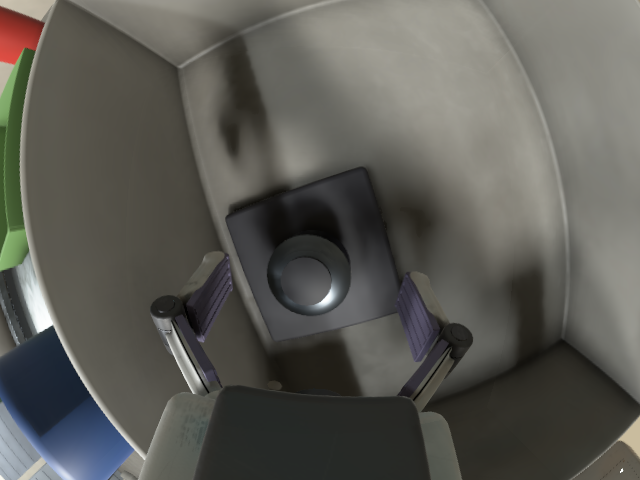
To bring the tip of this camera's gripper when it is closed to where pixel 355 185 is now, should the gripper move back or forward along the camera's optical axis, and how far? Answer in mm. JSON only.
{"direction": "forward", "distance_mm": 55}

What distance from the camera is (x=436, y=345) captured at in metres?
0.09

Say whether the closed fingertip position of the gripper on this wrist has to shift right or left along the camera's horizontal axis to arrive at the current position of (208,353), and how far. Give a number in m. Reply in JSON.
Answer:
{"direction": "left", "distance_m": 0.078}

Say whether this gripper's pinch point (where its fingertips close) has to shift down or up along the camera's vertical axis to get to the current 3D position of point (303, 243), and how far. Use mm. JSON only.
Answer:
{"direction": "up", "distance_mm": 20}

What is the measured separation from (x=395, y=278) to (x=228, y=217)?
0.15 m

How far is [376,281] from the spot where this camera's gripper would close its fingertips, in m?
0.08

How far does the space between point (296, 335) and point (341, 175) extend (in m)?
0.15

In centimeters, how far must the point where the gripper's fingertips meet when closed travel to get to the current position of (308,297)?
3.0

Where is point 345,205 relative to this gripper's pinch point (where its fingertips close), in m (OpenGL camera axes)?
(0.022, 0.050, -0.058)

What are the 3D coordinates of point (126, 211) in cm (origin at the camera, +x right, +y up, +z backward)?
(-11.8, 1.7, -11.7)

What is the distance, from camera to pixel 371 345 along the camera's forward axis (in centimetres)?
22.5

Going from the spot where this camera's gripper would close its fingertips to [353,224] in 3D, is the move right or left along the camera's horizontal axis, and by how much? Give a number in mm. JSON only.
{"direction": "right", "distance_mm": 29}

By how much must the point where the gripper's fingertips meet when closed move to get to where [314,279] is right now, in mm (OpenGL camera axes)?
(-1, -3, -23)

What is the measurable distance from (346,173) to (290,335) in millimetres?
152

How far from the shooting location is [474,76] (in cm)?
17.0

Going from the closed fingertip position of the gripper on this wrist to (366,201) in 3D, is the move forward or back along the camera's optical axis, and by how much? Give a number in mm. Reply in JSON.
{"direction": "forward", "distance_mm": 56}

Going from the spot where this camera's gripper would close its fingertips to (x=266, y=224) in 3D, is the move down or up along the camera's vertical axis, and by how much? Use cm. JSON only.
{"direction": "up", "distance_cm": 3.5}

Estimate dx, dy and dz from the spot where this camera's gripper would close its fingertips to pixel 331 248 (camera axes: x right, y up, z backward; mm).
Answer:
(10, 17, -28)

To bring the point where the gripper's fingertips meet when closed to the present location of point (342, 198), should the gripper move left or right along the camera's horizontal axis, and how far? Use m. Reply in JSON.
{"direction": "right", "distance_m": 0.020}

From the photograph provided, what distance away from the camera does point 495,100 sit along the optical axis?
172mm
